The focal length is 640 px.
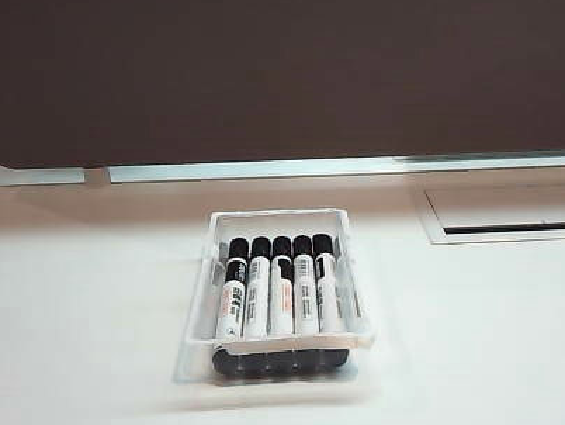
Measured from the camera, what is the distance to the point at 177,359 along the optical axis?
38.4cm

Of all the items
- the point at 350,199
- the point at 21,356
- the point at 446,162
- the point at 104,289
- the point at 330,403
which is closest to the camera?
the point at 330,403

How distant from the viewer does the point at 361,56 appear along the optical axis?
1.868ft

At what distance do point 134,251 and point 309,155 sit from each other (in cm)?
20.0

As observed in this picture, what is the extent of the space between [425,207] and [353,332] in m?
0.24

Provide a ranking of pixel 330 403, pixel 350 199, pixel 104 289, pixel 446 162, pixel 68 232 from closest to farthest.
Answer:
pixel 330 403 < pixel 104 289 < pixel 68 232 < pixel 350 199 < pixel 446 162

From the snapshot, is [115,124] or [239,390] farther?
[115,124]

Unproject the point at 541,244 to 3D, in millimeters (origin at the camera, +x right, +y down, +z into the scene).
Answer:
(204, 25, 490)

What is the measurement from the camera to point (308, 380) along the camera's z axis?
0.36 metres

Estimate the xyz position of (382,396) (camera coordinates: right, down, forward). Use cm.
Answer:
(5.5, 10.0, 34.3)

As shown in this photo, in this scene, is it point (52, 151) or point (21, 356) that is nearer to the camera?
point (21, 356)

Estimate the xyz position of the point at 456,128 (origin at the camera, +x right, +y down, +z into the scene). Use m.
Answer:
(0.167, -0.080, 0.605)

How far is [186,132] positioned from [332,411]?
1.144ft

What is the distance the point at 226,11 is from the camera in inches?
21.69

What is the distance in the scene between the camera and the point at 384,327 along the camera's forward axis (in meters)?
0.40

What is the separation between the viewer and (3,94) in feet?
1.94

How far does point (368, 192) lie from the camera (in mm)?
596

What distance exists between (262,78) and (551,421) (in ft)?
1.25

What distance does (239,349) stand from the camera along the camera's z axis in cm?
34.6

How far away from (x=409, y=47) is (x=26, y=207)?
374 millimetres

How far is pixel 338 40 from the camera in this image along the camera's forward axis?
562 millimetres

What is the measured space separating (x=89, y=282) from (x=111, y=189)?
175 millimetres
